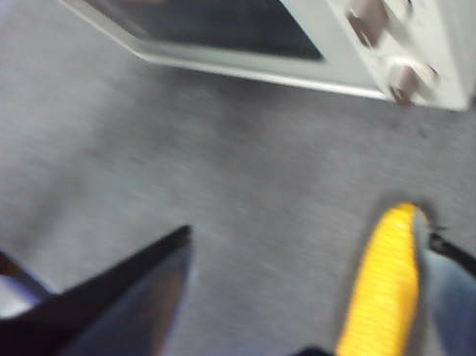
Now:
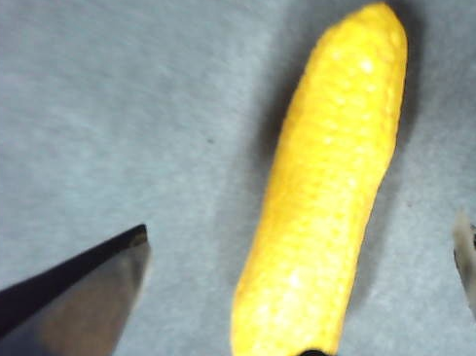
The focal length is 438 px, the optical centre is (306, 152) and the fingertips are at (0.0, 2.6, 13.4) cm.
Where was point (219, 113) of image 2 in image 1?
[337, 260]
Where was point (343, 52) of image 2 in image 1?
[390, 221]
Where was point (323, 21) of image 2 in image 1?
[386, 213]
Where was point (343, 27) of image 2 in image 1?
[391, 211]
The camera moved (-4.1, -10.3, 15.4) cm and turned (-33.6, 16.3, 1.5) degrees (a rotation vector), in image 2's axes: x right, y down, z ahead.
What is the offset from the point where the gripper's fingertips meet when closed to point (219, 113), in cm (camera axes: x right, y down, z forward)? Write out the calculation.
Same point in image 1: (337, 260)
Lens distortion: small
Corrected for the turn = (337, 260) rotated by (33.6, -16.3, -1.5) degrees = (205, -7)
Parallax in y = -7 - 113 = -120 px
Pixels from centre = -7 - 152 = -159 px
Depth = (focal length × move down - pixels from centre × move ahead) / parallax = (438 × (-10.3) - (-159) × 15.4) / (-120) = (-4511.4 - (-2448.6)) / (-120) = -2062.8 / (-120) = 17.2 cm
Right of the camera = (x - centre x) × depth / focal length = (219 - 306) × 17.2 / 438 = -3.4 cm
Down from the camera = (y - centre y) × depth / focal length = (113 - 152) × 17.2 / 438 = -1.5 cm
From the fingertips = (right, down, depth) - fingertips = (-3.4, -1.5, 17.2) - (0.0, 2.6, 13.4) = (-3.4, -4.1, 3.8) cm
Between the fingers? no
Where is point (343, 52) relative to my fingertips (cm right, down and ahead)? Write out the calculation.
Same point in image 1: (390, 221)
Lens distortion: small
Corrected for the turn = (390, 221) rotated by (33.6, -16.3, -1.5) degrees = (260, -51)
Parallax in y = -51 - 52 = -103 px
Pixels from centre = -51 - 152 = -203 px
Depth = (focal length × move down - pixels from centre × move ahead) / parallax = (438 × (-10.3) - (-203) × 15.4) / (-103) = (-4511.4 - (-3126.2)) / (-103) = -1385.2 / (-103) = 13.4 cm
Right of the camera = (x - centre x) × depth / focal length = (343 - 306) × 13.4 / 438 = 1.1 cm
Down from the camera = (y - centre y) × depth / focal length = (52 - 152) × 13.4 / 438 = -3.1 cm
From the fingertips = (right, down, depth) - fingertips = (1.1, -3.1, 13.4) - (0.0, 2.6, 13.4) = (1.1, -5.7, 0.0) cm
Between the fingers? no
